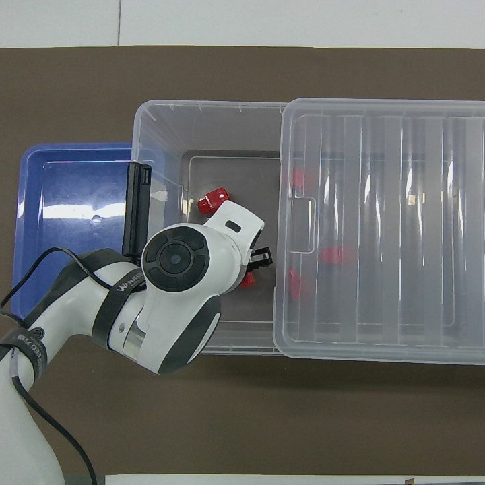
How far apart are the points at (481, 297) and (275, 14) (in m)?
0.666
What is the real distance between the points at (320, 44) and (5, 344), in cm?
73.7
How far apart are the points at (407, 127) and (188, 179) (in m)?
0.418
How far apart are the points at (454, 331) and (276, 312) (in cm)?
25.8
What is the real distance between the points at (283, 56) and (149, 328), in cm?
61.3
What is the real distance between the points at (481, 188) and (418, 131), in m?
0.127
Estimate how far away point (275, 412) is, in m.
0.821
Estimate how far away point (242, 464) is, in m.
0.813
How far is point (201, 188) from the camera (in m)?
0.872
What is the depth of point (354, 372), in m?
0.833
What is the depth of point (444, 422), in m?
0.817
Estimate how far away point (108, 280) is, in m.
0.513
